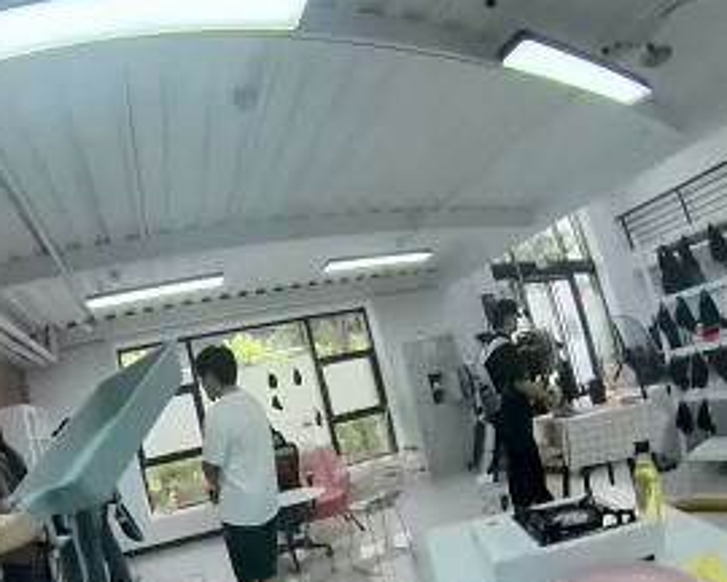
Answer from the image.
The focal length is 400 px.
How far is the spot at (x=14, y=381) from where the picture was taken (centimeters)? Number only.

351.3

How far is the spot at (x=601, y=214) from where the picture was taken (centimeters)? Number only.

751.7

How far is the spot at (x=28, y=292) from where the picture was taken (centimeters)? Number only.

316.2

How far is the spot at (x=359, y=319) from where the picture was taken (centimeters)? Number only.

530.4

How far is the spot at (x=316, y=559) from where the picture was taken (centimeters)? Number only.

302.5

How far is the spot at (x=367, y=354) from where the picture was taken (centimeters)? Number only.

518.9

